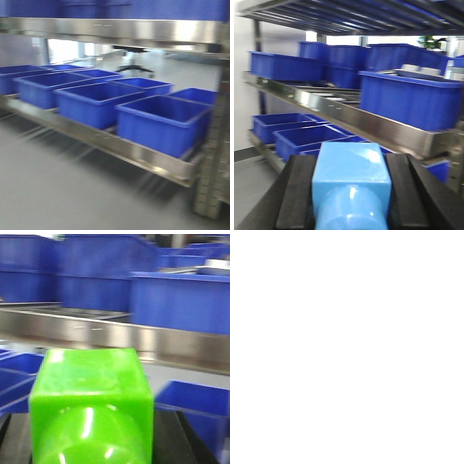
- the point at (89, 339) to the bright green block at pixel (90, 394) dist (mm): 890
- camera range to the bright green block at pixel (90, 394) (mm): 87
- the point at (115, 412) camera distance (mm): 87
- the point at (187, 323) distance to camera (mm): 989
- the point at (187, 323) to the point at (115, 412) dist (mm): 928
- distance camera to the point at (160, 324) (mm): 1034
- depth at the point at (172, 443) (mm): 102
- camera depth of the point at (14, 450) (mm): 97
